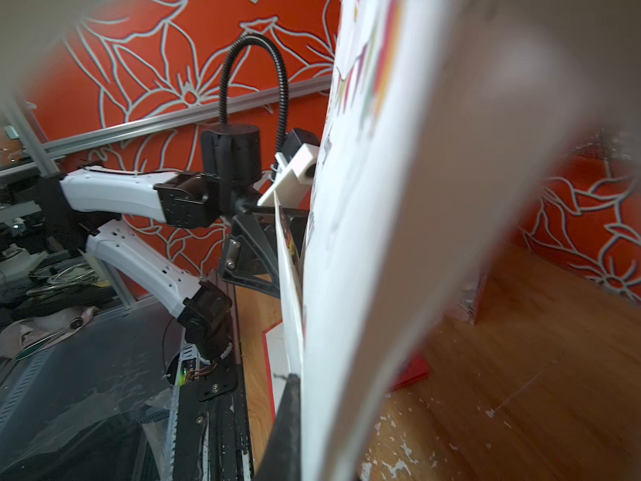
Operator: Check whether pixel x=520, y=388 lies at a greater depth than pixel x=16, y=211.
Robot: no
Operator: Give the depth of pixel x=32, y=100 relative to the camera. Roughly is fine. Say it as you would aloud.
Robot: fifty-two centimetres
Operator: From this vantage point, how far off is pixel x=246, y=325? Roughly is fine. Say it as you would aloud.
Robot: sixty-three centimetres
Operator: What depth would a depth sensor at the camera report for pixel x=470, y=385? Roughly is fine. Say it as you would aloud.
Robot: forty-five centimetres
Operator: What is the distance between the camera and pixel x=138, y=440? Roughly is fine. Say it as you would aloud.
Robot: forty-four centimetres
